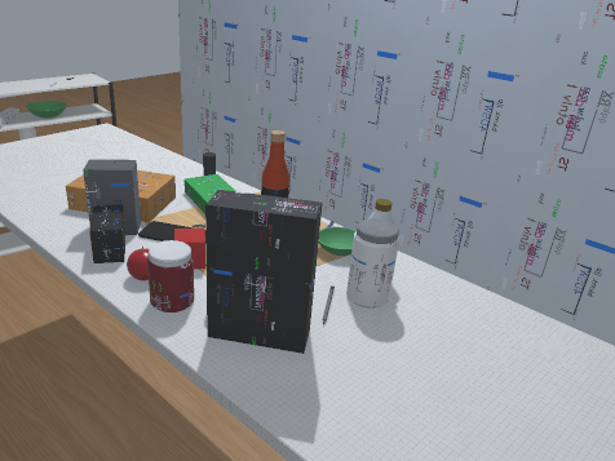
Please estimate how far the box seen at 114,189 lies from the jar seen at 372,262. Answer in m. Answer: Approx. 0.57 metres.
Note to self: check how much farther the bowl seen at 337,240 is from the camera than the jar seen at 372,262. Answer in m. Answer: Approx. 0.26 metres.
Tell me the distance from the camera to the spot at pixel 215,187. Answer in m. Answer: Approx. 1.40 metres.
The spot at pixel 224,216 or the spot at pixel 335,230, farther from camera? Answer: The spot at pixel 335,230.
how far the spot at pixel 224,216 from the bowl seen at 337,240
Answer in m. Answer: Approx. 0.48 metres.
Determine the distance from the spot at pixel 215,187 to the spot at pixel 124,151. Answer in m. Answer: Approx. 0.47 metres.
